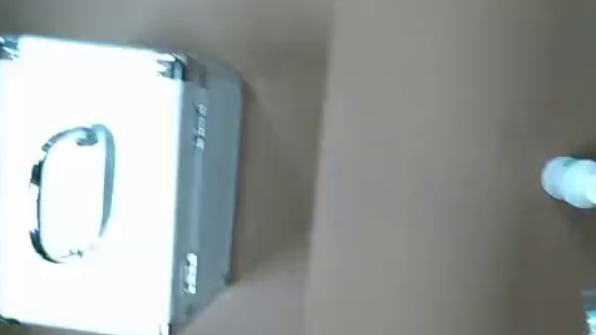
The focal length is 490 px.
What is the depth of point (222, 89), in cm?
46.9
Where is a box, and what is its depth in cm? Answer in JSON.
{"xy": [118, 136], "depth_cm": 39.3}
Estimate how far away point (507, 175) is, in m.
0.526
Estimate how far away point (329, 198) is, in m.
0.544
